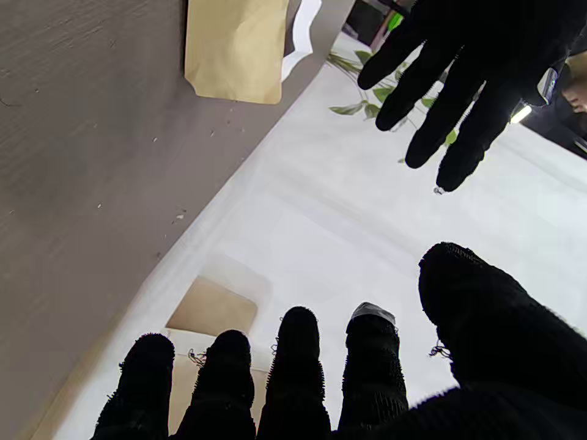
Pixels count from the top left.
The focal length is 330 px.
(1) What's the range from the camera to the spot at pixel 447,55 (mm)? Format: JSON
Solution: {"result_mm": 237}
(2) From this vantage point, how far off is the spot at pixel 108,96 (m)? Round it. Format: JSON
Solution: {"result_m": 0.19}
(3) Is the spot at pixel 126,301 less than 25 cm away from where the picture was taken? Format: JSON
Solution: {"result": false}
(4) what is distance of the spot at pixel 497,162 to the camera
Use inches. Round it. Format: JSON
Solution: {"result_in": 36}
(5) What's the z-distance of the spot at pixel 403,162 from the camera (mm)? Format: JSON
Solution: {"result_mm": 800}
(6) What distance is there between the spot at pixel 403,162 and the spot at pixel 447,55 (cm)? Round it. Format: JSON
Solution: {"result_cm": 58}
